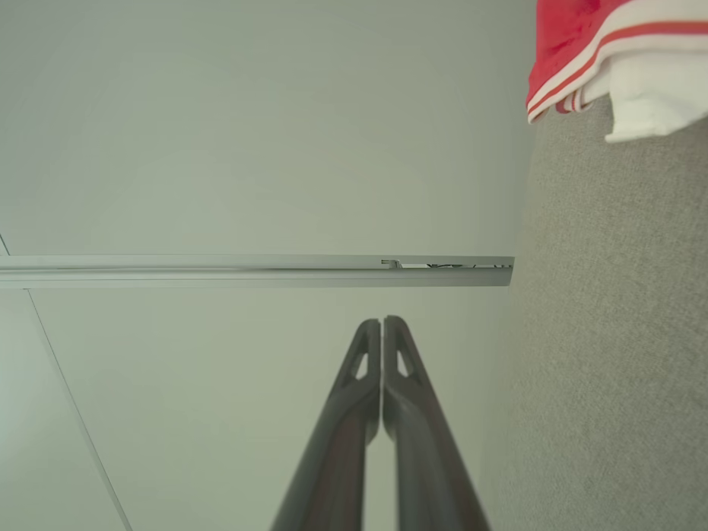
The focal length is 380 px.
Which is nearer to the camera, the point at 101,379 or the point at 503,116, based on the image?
the point at 503,116

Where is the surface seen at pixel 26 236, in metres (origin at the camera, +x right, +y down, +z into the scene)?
(-0.652, -0.058, 0.767)

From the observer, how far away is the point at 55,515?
3.666 feet

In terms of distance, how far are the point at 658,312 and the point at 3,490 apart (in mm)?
1662

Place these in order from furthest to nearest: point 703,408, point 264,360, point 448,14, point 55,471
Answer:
1. point 55,471
2. point 264,360
3. point 448,14
4. point 703,408

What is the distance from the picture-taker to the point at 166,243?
757 mm

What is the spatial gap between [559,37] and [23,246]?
970mm

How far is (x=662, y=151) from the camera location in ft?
0.569

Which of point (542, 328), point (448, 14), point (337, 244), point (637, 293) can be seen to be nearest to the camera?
point (637, 293)

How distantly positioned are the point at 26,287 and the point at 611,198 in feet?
3.429

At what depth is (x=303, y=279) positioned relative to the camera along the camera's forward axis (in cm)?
77.7

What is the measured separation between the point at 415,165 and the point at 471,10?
23.9 centimetres

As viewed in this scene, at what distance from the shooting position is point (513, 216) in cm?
68.3

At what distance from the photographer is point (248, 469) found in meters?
0.987

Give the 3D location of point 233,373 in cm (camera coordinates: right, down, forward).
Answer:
(-28.4, 25.0, 87.4)

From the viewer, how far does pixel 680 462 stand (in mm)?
148

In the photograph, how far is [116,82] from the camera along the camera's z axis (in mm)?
654

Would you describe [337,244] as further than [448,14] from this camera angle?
Yes

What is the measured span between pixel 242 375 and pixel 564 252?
78.4cm

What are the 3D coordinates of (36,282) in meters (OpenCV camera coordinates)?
(-0.668, 0.037, 0.807)

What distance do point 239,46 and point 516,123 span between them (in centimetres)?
46.6

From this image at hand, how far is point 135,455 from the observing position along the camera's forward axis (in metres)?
0.999

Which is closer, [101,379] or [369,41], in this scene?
[369,41]
